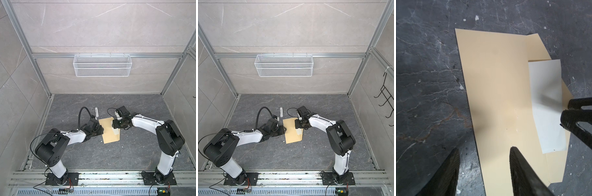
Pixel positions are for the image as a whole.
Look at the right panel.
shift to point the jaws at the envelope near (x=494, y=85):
0.5 in to the right / 1.4 in up
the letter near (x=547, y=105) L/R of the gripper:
Right
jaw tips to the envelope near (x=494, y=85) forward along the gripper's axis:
2.4 in
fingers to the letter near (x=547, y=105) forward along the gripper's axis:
3.1 in
